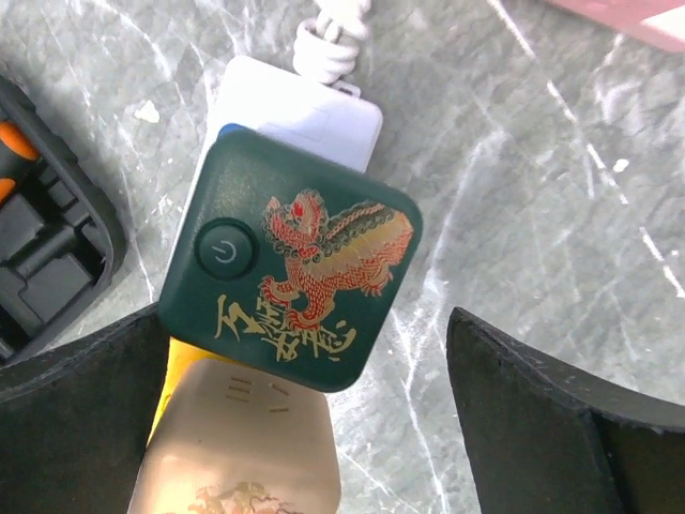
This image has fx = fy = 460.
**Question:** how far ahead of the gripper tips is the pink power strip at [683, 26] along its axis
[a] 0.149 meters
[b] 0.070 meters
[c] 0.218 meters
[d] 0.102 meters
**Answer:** [a] 0.149 meters

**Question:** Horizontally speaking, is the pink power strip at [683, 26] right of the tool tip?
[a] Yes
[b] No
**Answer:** [a] Yes

